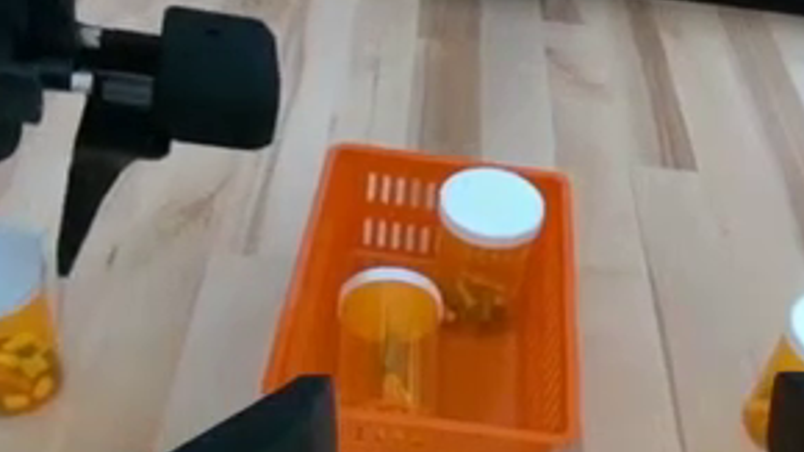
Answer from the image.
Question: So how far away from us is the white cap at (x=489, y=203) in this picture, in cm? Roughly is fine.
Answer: The white cap at (x=489, y=203) sits about 38 cm away.

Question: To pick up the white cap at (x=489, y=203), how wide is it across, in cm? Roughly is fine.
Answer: Maybe 5 cm.

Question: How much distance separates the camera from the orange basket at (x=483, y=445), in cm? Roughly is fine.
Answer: It's about 33 cm away.

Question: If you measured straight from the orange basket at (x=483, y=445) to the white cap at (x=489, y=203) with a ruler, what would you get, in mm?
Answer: About 108 mm apart.

